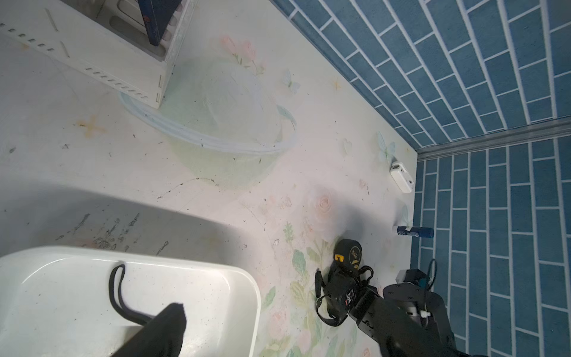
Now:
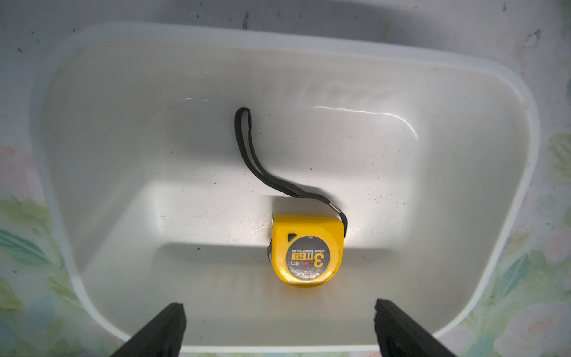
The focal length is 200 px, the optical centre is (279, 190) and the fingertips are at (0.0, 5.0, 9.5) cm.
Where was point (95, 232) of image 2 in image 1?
out of view
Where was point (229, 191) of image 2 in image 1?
[87, 325]
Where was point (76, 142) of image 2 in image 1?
out of view
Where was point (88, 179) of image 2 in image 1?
out of view
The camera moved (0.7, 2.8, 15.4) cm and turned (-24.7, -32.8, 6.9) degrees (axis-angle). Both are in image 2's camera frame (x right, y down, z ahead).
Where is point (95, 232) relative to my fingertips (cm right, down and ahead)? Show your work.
Match in image 1: out of view, so can't triangulate
Depth by eye ≈ 11.5 cm
Right of the camera ≈ -10.5 cm
Down from the camera ≈ 2.2 cm
Offset = (right, down, depth) - fingertips = (-10.5, 2.2, 11.5) - (0.0, 5.0, 9.5) = (-10.5, -2.8, 2.0) cm
Between the fingers? no
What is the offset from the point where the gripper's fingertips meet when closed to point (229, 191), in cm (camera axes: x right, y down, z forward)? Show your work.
Match in image 1: (87, 325)
Lens distortion: small, but non-square pixels can throw off triangulation
Depth by eye ≈ 16.4 cm
Right of the camera = (x - centre x) * depth / focal length = (229 - 279) * 16.4 / 200 = -4.1 cm
Down from the camera = (y - centre y) * depth / focal length = (191 - 190) * 16.4 / 200 = 0.1 cm
Offset = (right, down, depth) - fingertips = (-4.1, 0.1, 16.4) - (0.0, 5.0, 9.5) = (-4.1, -4.9, 6.9) cm
Between the fingers? no
